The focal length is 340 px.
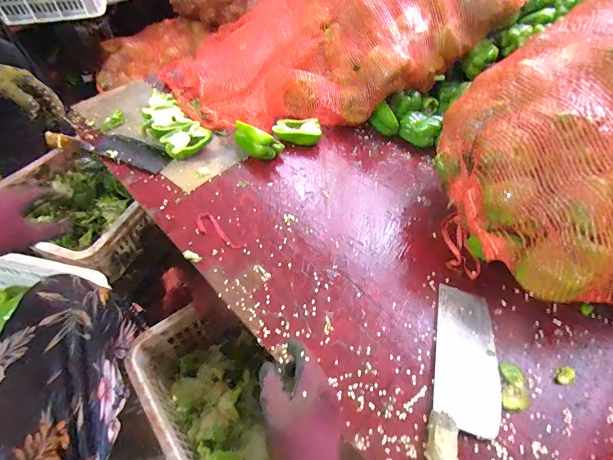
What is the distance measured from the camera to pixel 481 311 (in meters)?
0.534

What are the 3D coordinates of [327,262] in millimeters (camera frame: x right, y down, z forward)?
(36, 54, 570)

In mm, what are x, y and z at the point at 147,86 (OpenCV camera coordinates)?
(-477, -430, 1009)

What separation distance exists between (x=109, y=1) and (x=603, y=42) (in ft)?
6.706

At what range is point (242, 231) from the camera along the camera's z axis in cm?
60.1

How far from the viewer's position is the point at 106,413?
436 millimetres

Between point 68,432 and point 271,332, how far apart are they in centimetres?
25.4

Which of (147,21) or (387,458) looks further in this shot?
(147,21)

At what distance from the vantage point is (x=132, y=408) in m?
0.731

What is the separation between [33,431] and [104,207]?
65.4cm

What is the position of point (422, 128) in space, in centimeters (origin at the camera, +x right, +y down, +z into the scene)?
(26.3, -23.0, 76.2)

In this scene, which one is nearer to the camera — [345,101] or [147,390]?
[147,390]

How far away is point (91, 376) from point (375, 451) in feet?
1.165

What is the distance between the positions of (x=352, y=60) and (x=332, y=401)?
2.454ft

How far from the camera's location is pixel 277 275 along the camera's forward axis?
1.795ft

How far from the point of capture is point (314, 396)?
34.4 cm

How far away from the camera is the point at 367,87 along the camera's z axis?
0.753 metres

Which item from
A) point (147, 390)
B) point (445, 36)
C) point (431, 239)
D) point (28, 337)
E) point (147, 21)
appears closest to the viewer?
point (28, 337)

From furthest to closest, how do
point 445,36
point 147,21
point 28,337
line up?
point 147,21
point 445,36
point 28,337

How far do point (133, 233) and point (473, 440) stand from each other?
2.615 feet

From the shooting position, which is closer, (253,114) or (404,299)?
(404,299)

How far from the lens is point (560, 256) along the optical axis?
1.456ft

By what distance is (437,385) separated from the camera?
457 millimetres
